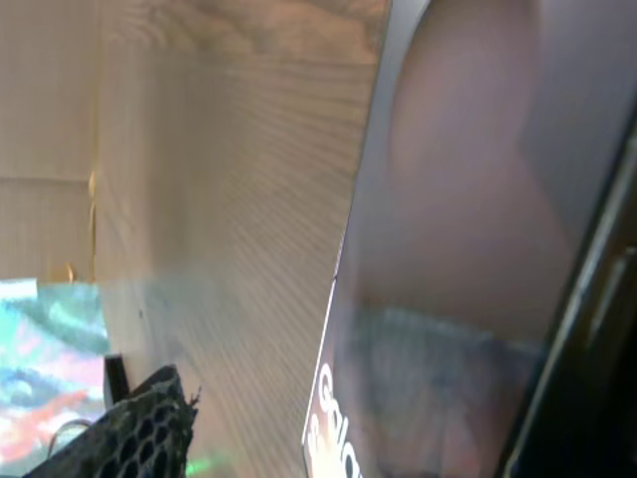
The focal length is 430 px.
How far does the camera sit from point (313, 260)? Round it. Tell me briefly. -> The distance from the camera to point (313, 260) is 14 cm.
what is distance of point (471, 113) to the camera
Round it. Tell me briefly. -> Point (471, 113) appears at a camera distance of 9 cm.
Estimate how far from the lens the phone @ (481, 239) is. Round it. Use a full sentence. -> The photo places the phone @ (481, 239) at a depth of 9 cm.
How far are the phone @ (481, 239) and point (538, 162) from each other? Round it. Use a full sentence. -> A string stretched from the phone @ (481, 239) to point (538, 162) would measure 2 cm.
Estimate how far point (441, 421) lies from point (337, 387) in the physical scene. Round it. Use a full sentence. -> The direct distance between point (337, 387) and point (441, 421) works out to 4 cm.
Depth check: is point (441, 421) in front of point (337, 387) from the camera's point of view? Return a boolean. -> True
